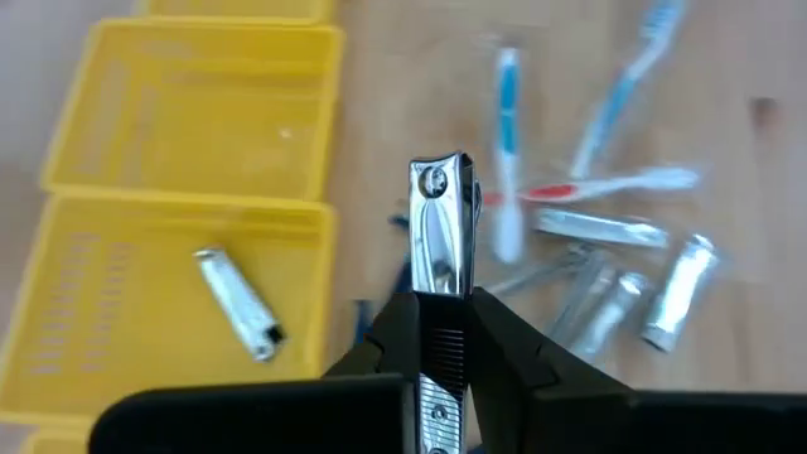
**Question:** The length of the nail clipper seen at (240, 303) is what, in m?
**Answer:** 0.077

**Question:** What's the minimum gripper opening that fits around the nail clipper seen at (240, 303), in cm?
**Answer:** 2.2

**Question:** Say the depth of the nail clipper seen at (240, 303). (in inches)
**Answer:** 9.5

